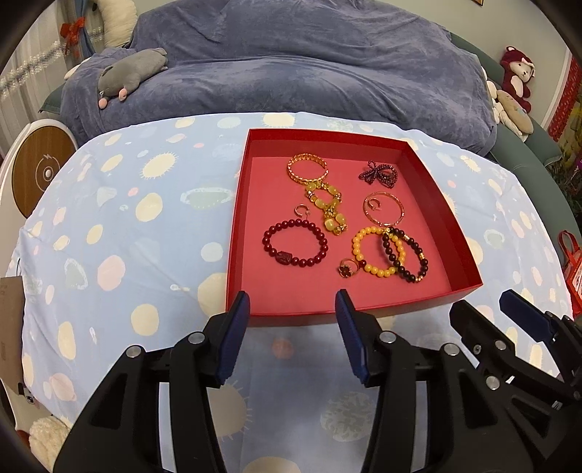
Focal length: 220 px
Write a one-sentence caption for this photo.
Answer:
A black robotic gripper reaches over a table with a spotted cloth towards a red tray of jewellery.
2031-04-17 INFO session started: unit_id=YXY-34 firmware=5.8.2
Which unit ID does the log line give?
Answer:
The unit ID in the log line is YXY-34.
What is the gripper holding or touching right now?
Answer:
Nothing that can be seen.
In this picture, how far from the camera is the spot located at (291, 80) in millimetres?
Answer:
~691 mm
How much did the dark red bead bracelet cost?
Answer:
Can't tell from the photo.
